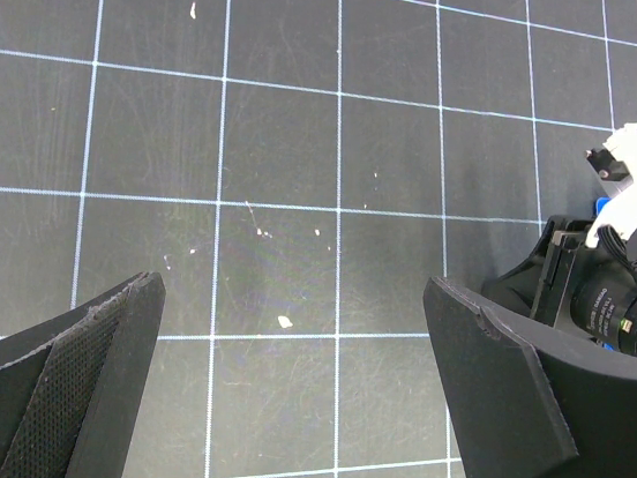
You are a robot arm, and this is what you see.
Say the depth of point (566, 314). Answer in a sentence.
The distance from the camera to point (566, 314) is 326 mm.
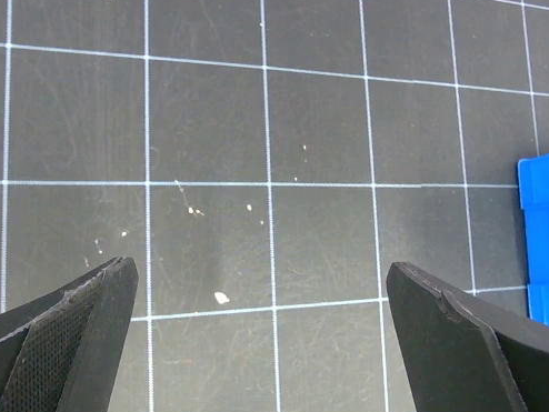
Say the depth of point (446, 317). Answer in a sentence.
The distance from the camera to point (446, 317) is 104 mm.
